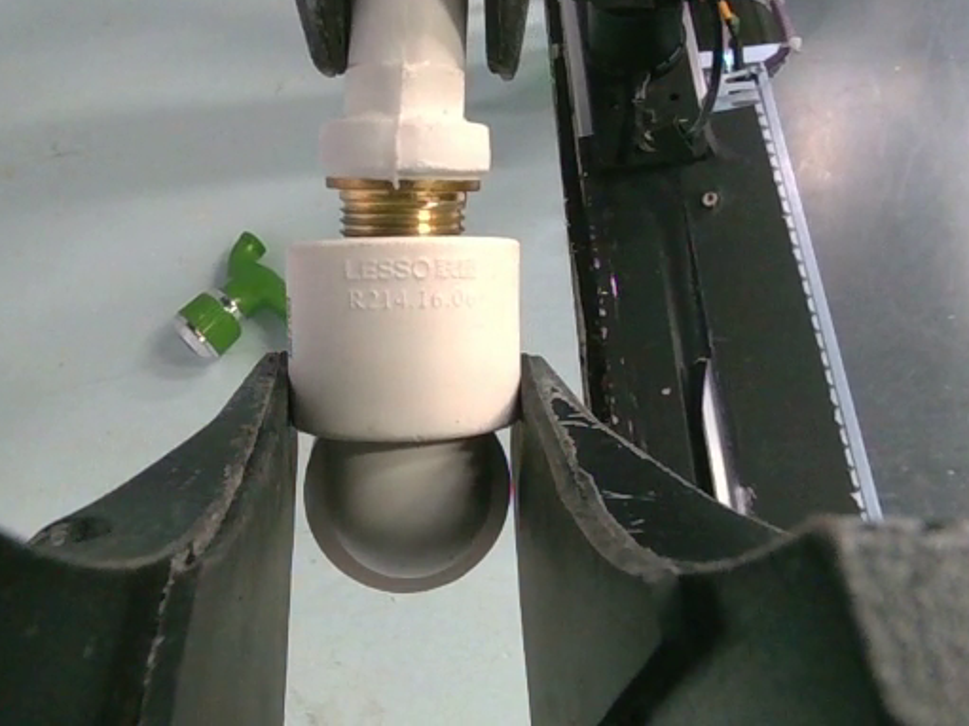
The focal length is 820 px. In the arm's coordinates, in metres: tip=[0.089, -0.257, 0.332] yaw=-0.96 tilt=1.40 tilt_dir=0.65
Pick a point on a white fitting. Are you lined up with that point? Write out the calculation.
White fitting: at (404, 300)
Where the gripper would land, going straight down: (417, 370)
Offset right in the image ≈ 0.007 m
Offset up in the image ≈ -0.005 m (measured in the arm's xy plane; from this camera angle, the point appears above the landing spot)
Image right, in the arm's axes = (cos(yaw), sin(yaw)) = (cos(-0.96), sin(-0.96)) = (0.574, -0.819)
Image up, in the arm's axes = (-sin(yaw), cos(yaw)) = (0.819, 0.574)
Move = offset right × image right + offset up × image up = 0.007 × (0.574, -0.819) + (-0.005) × (0.819, 0.574) = (0.000, -0.009) m
Goal = tip + move = (0.089, -0.257) + (0.000, -0.009) = (0.089, -0.266) m
Length of the move = √(0.000² + (-0.009)²) = 0.009 m
Lined up (within 0.02 m)? 0.009 < 0.02, so yes
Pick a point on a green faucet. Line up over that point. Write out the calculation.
Green faucet: at (215, 313)
Where the gripper would land, going straight down: (417, 370)
Offset right in the image ≈ -0.197 m
Offset up in the image ≈ 0.171 m
Image right, in the arm's axes = (cos(yaw), sin(yaw)) = (cos(-0.96), sin(-0.96)) = (0.574, -0.819)
Image up, in the arm's axes = (-sin(yaw), cos(yaw)) = (0.819, 0.574)
Move = offset right × image right + offset up × image up = -0.197 × (0.574, -0.819) + 0.171 × (0.819, 0.574) = (0.027, 0.259) m
Goal = tip + move = (0.089, -0.257) + (0.027, 0.259) = (0.116, 0.002) m
Length of the move = √(0.027² + 0.259²) = 0.260 m
Lined up already (within 0.02 m)? 0.260 ≥ 0.02, so no
